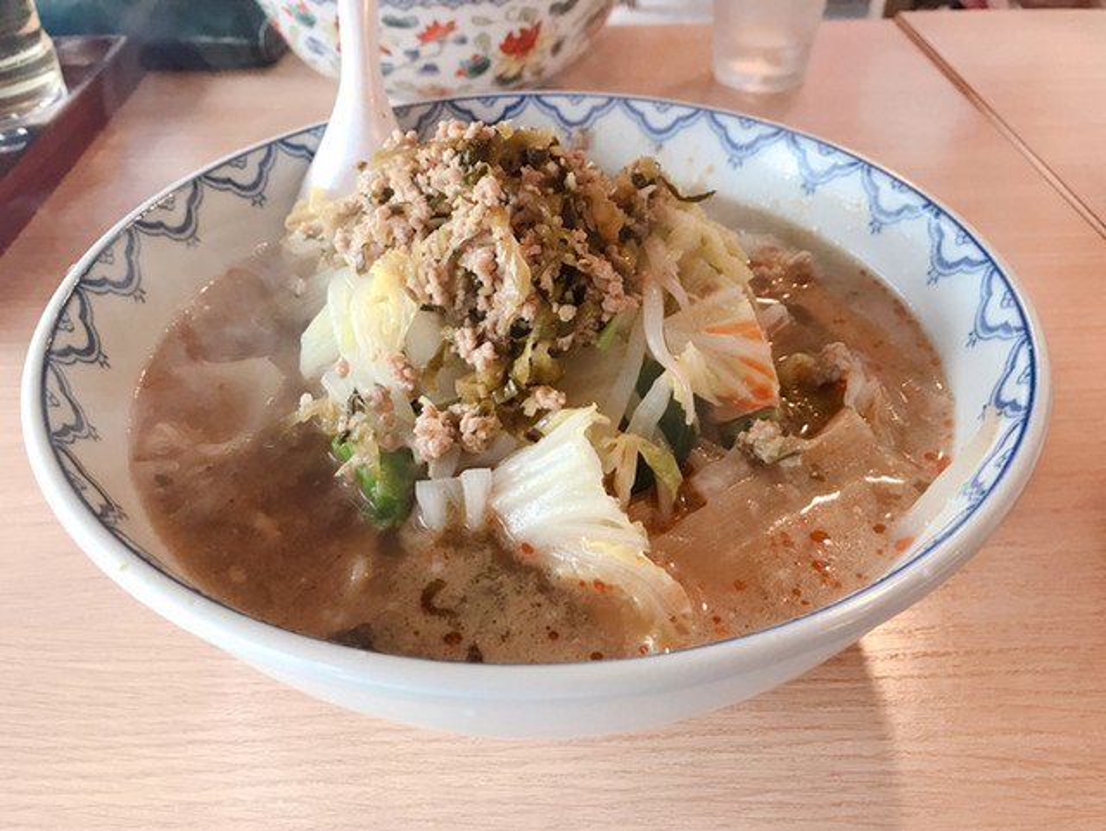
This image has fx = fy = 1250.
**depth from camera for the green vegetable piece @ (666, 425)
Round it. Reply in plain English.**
About 27 cm.

